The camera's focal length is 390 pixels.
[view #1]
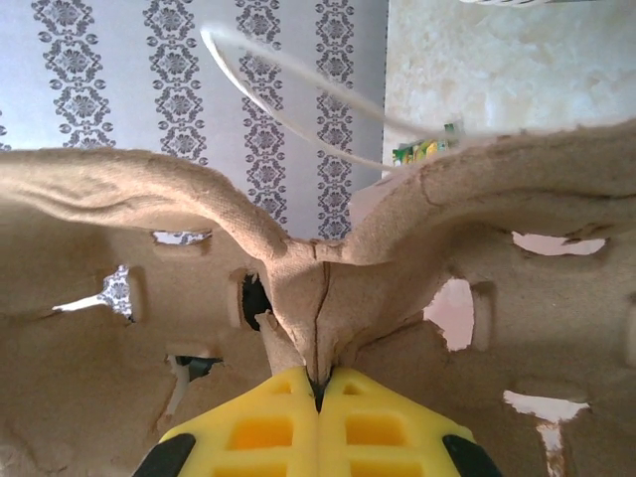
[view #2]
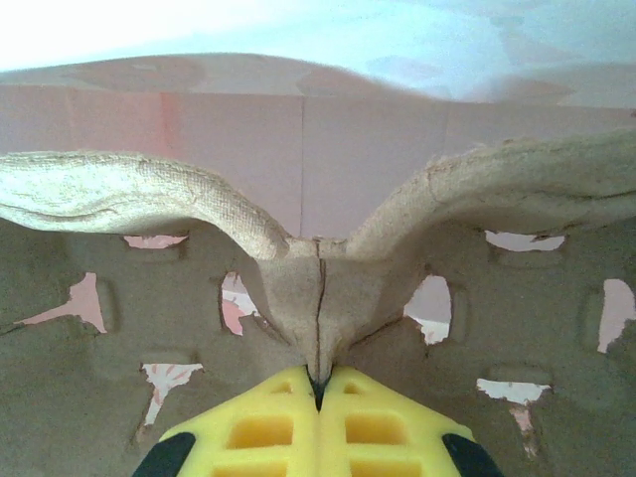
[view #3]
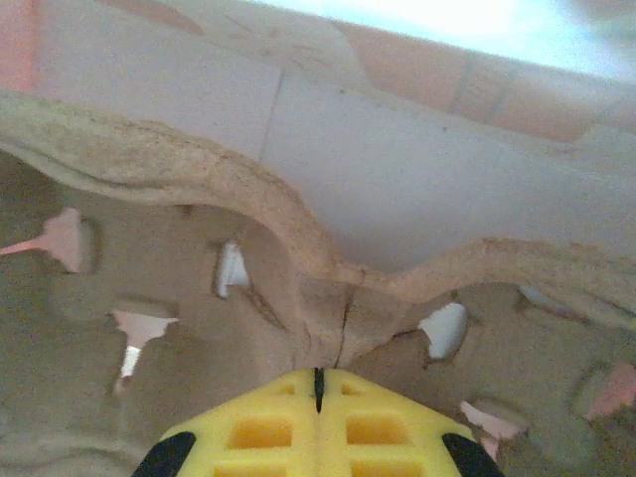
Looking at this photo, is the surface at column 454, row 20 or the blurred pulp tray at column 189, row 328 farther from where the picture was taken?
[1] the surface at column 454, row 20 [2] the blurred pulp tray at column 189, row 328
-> 2
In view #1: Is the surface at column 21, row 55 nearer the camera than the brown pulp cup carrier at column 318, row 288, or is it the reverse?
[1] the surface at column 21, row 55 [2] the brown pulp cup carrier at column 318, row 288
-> 2
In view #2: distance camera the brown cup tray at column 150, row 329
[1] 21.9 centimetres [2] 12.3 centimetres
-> 2
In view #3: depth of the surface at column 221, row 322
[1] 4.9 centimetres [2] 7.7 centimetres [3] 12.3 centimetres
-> 3
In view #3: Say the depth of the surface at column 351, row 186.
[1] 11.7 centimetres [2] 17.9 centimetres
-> 1
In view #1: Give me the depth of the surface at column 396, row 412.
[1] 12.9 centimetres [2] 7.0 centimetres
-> 2
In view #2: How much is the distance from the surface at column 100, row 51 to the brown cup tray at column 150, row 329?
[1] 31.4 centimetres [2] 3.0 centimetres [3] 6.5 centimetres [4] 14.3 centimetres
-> 4
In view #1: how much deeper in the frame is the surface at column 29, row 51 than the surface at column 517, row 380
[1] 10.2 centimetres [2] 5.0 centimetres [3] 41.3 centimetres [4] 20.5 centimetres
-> 3
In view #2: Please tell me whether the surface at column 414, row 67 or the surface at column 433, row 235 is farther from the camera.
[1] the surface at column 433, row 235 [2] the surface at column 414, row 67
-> 2
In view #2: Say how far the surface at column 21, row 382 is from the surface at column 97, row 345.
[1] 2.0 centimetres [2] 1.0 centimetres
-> 1
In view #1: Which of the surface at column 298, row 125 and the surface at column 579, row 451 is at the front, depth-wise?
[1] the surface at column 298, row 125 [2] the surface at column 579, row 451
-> 2
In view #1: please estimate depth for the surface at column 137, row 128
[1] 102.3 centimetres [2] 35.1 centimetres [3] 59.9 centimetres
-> 3
